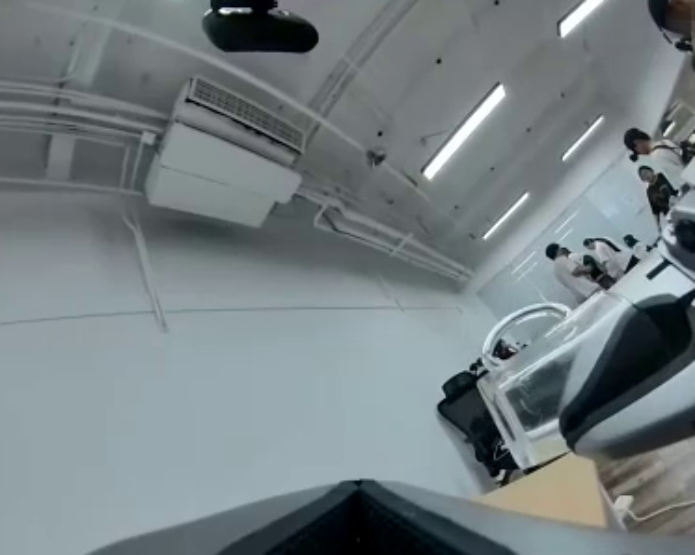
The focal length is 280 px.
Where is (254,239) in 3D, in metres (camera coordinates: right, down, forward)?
(-0.781, -0.339, 2.367)

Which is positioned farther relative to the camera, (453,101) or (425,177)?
(453,101)

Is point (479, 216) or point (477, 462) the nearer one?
point (477, 462)

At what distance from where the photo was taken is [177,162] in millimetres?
1494

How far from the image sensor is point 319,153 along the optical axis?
2.969m

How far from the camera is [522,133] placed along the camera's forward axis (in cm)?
463.7

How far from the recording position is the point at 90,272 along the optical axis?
1.155m

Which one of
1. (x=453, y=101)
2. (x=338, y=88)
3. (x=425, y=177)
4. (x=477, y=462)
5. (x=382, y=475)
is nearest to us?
(x=382, y=475)

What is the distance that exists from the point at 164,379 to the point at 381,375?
144.6cm

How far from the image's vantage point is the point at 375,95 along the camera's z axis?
8.856ft

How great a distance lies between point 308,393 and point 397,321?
5.392 feet

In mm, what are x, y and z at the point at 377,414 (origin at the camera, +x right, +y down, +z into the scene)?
(193, 865, 1636)

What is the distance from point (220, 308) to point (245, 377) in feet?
1.540

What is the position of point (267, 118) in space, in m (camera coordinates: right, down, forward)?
(-0.495, -1.025, 1.722)

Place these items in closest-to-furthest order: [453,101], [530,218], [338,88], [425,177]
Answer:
1. [338,88]
2. [425,177]
3. [453,101]
4. [530,218]

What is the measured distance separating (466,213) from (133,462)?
6.129 m

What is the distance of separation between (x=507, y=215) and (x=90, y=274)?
20.154ft

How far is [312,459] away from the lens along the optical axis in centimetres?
112.3

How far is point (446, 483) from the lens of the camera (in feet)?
4.840

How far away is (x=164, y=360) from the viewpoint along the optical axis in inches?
42.67

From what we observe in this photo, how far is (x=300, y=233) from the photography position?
305.5cm

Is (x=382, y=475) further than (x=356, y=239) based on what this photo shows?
No

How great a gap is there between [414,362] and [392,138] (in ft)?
8.131
